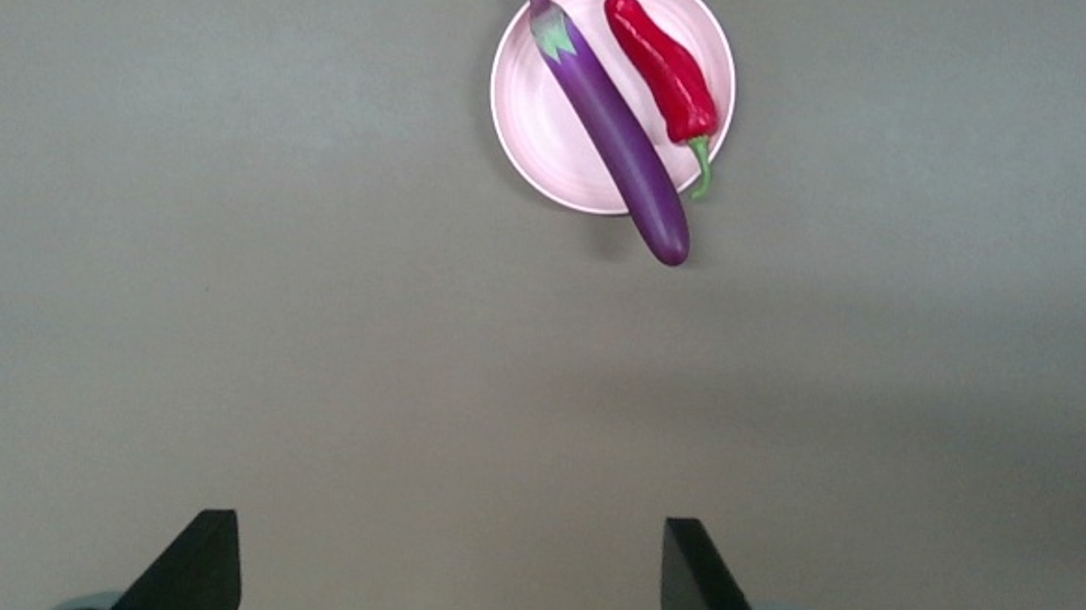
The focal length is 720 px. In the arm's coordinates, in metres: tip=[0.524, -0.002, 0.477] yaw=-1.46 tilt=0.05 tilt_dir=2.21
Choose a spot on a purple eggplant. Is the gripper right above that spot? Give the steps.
Purple eggplant: pixel (616, 134)
Where the gripper would land: (507, 296)
Offset right in the picture ~ 0.088 m
Offset up in the picture ~ 0.133 m
Picture right, in the arm's axes = (cos(yaw), sin(yaw)) = (cos(-1.46), sin(-1.46)) = (0.111, -0.994)
Picture up, in the arm's axes = (-sin(yaw), cos(yaw)) = (0.994, 0.111)
Move = offset right * picture right + offset up * picture up = 0.088 * (0.111, -0.994) + 0.133 * (0.994, 0.111) = (0.142, -0.073) m
Goal = tip + move = (0.524, -0.002) + (0.142, -0.073) = (0.666, -0.075) m
Length of the move = sqrt(0.142**2 + (-0.073)**2) = 0.160 m
Lined up (within 0.02 m)? 0.160 >= 0.02, so no
